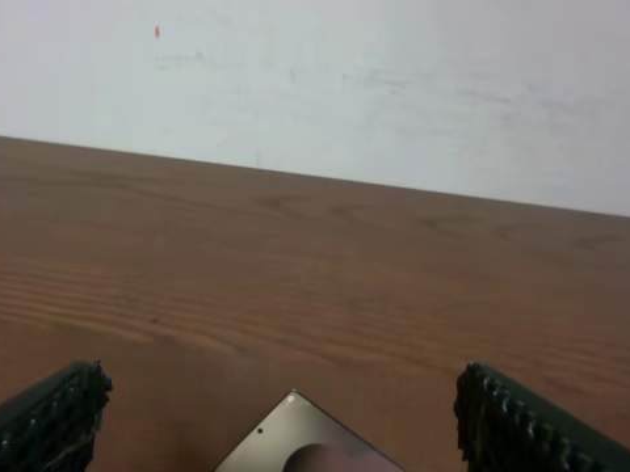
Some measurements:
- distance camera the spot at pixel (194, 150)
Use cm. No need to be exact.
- 61 centimeters.
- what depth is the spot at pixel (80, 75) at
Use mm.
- 558 millimeters.
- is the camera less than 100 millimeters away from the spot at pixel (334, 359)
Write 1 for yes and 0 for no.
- 0
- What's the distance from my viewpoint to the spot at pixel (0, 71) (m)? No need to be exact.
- 0.56 meters.
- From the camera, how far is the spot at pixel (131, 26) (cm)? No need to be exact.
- 53 centimeters.
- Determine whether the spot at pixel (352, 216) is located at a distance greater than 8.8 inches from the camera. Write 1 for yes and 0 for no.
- 1
